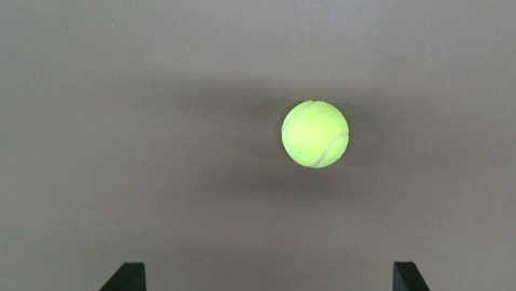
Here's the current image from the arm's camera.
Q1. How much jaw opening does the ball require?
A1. 6.6 centimetres.

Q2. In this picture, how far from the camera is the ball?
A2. 39.6 centimetres.

